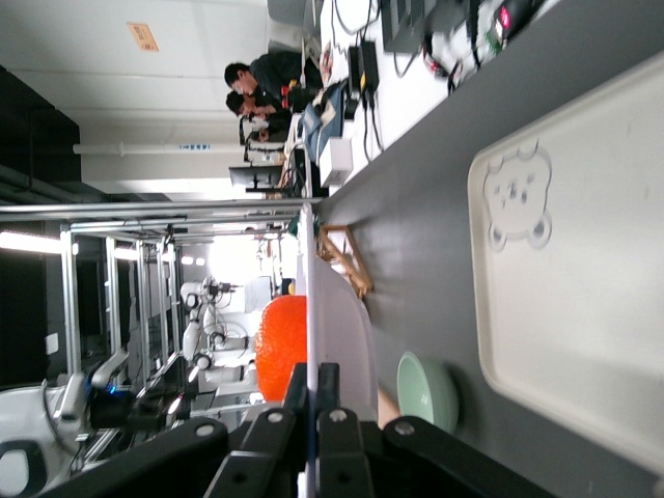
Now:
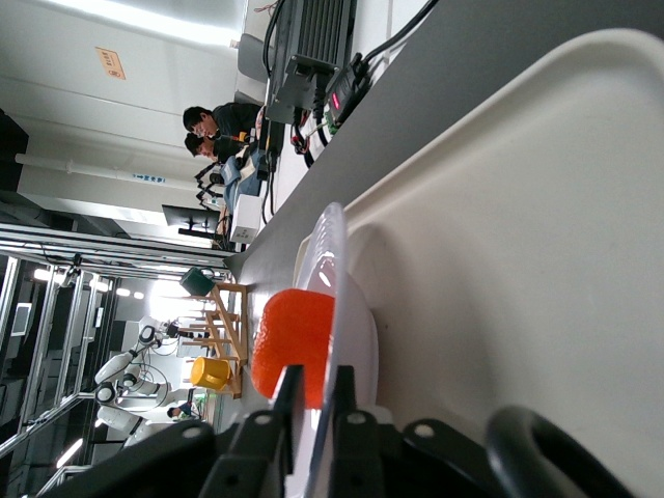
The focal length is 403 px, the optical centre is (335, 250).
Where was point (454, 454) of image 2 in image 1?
on the gripper
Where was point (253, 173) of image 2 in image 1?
[335, 117]
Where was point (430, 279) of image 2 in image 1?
out of view
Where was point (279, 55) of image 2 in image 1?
out of view
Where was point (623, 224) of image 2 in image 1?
out of view
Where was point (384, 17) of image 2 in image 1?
out of view
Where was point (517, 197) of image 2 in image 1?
out of view
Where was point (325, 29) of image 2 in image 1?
out of view
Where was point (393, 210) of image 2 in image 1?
[638, 96]
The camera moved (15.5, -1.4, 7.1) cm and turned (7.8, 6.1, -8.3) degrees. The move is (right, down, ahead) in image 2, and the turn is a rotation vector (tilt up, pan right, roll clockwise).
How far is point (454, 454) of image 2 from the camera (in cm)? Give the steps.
In image 1: it moves with the camera, so can't triangulate
Estimated depth ≈ 9.8 cm
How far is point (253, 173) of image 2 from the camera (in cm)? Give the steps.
In image 1: (335, 117)
Lens distortion: small
Corrected for the turn = (335, 117) rotated by (-7.8, -6.1, 8.3) degrees = (308, 173)
Disparity in x = 308 - 253 = 55 px
Pixels from centre = 308 - 335 = -27 px
Depth = (focal length · move right - pixels from centre · move ahead) / disparity = (403 · 15.5 - (-27) · 7.1) / 55 = (6246.5 - (-191.7)) / 55 = 6438.2 / 55 = 117.1 cm
